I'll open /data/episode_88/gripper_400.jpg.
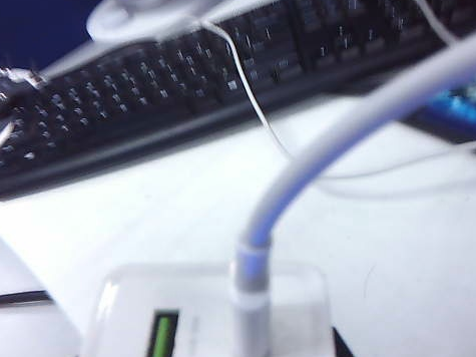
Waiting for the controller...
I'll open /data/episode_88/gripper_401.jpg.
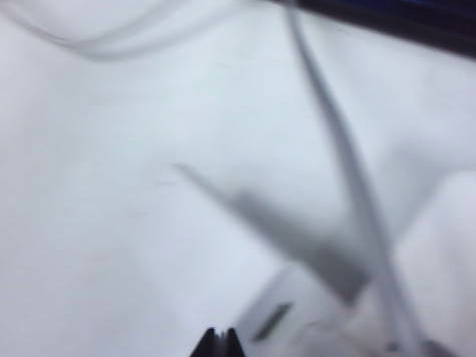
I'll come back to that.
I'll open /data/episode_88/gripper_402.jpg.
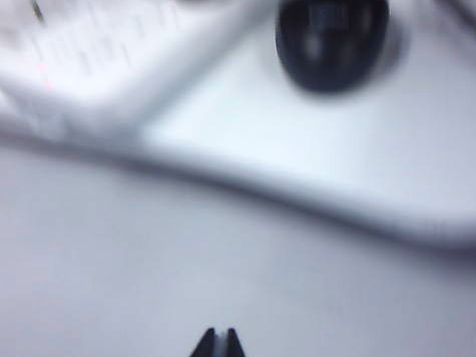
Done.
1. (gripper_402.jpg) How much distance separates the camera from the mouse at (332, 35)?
about 22.3 cm
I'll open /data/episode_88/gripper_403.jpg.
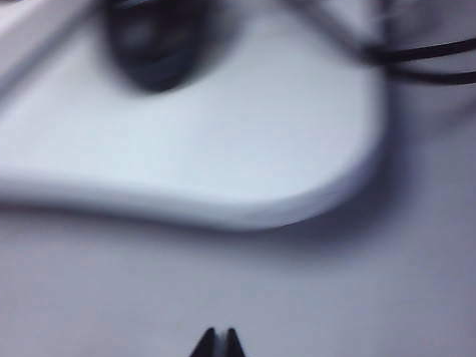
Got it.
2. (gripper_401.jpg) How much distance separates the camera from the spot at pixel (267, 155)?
about 19.8 cm
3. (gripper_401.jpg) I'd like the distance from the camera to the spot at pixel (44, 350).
about 19.8 cm
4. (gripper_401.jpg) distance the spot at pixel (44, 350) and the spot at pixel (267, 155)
about 12.3 cm
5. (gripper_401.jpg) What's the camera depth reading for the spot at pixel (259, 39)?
about 21.7 cm
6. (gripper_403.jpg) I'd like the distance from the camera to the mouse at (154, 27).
about 21.5 cm
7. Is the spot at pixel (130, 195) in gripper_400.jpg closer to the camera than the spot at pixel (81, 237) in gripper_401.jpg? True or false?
false
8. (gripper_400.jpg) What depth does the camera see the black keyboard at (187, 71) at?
about 40.9 cm
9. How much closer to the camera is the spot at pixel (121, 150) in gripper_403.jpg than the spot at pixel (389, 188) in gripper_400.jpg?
8.1 cm
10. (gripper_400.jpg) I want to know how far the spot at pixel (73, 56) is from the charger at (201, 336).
about 67.7 cm
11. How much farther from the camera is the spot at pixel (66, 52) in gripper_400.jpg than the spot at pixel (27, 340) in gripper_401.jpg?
51.3 cm
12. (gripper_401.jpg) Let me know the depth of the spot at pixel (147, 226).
about 19.1 cm
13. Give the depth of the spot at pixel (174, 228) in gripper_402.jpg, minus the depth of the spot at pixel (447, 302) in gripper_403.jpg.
6.1 cm
